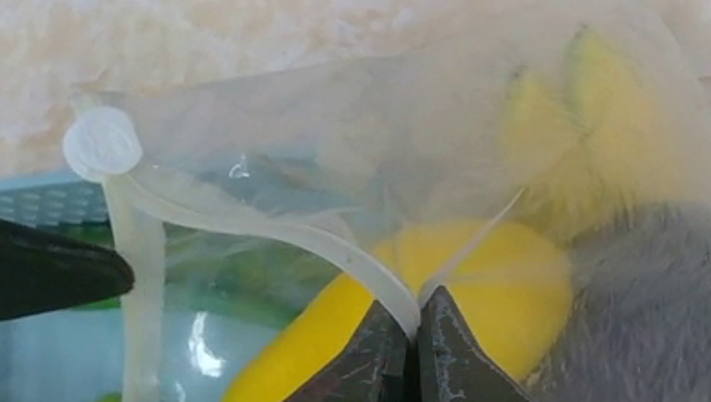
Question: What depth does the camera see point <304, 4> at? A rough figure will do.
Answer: 436 mm

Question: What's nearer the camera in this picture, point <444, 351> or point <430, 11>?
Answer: point <444, 351>

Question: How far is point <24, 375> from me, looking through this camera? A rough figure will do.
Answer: 451 mm

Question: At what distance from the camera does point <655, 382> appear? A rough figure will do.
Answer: 236 mm

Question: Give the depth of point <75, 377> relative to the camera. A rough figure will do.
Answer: 438 mm

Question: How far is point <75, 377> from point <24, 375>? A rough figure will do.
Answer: 34 mm

